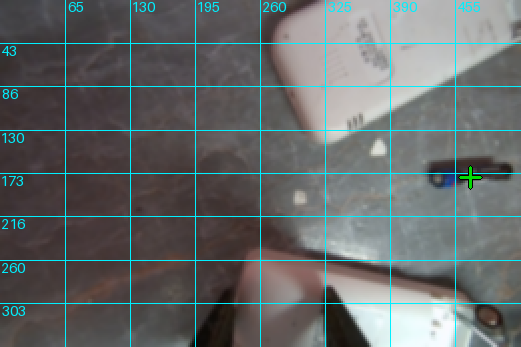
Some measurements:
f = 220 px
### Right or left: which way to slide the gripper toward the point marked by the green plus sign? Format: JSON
{"estimate": "right"}

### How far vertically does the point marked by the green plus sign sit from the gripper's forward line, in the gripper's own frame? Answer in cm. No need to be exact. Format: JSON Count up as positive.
{"up_cm": 4}

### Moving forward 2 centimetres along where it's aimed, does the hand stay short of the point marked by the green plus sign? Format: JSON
{"estimate": true}

